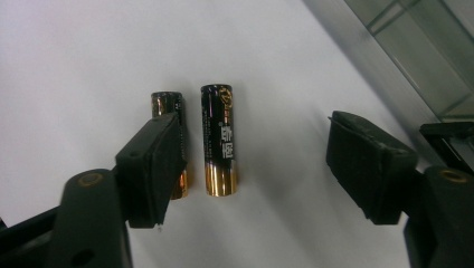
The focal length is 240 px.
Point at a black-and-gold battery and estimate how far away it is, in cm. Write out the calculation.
Position in the image: (216, 93)
Opposite edges: (216, 84), (221, 195)
Size in the image = sqrt((221 - 216)**2 + (195 - 84)**2) = 111 px
Real size ~ 4.9 cm
Distance from the camera = focal length * real size / size in the image = 240 * 4.9 / 111 = 10.6 cm
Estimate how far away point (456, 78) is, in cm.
7.6
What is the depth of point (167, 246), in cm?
12.3
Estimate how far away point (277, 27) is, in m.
0.111
